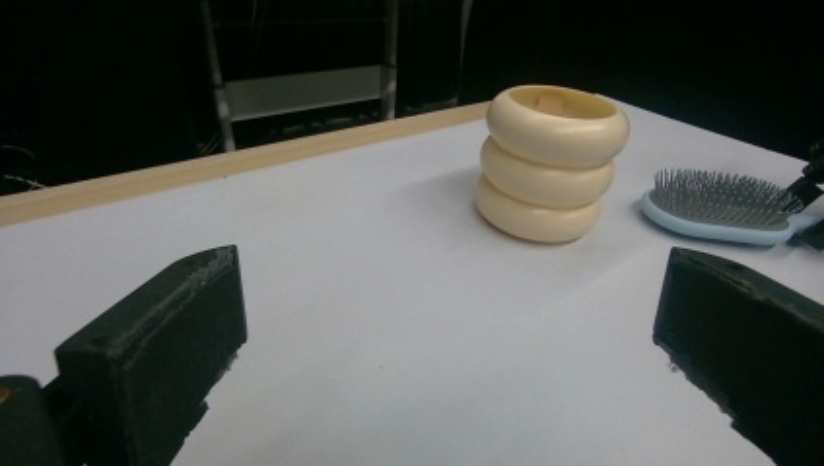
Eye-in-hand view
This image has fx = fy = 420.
viewer distance to the cream holder seen at column 558, row 129: 27.7 cm.
distance from camera to the brush: 35.6 cm.
the cream holder seen at column 558, row 129 width across: 9.6 cm.
